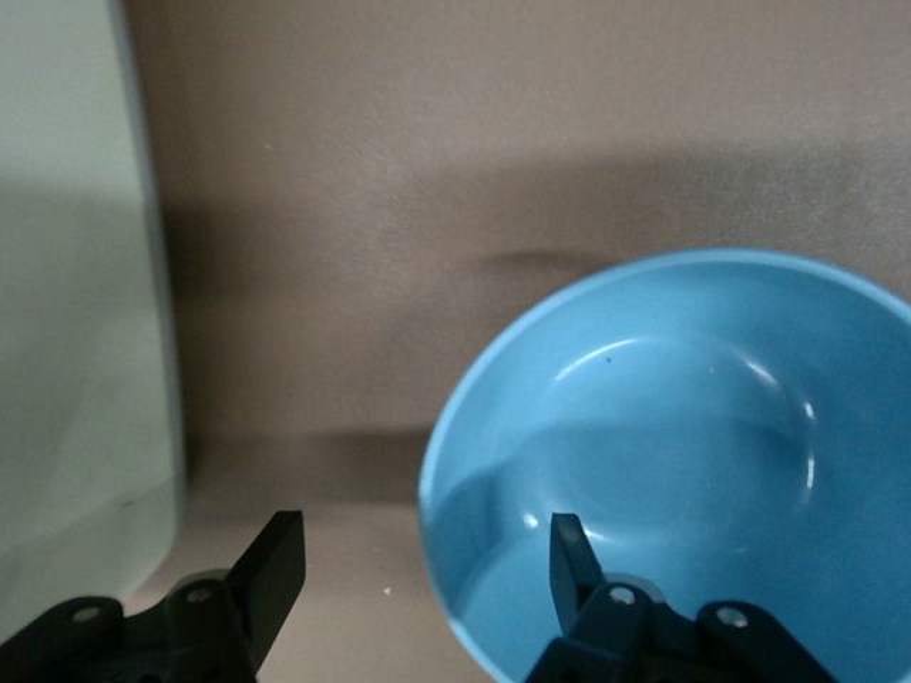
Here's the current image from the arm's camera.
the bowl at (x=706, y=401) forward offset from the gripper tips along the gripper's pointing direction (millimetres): 10
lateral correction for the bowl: right
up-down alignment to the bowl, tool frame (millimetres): up: 45
